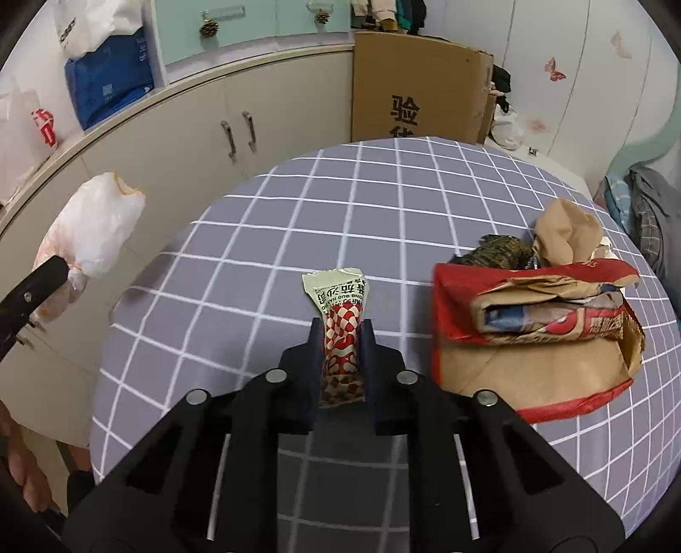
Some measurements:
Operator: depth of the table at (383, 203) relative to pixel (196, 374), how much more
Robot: 8.1 cm.
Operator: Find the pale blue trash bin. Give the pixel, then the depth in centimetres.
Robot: Not in this picture.
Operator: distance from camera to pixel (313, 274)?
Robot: 14.8 cm.
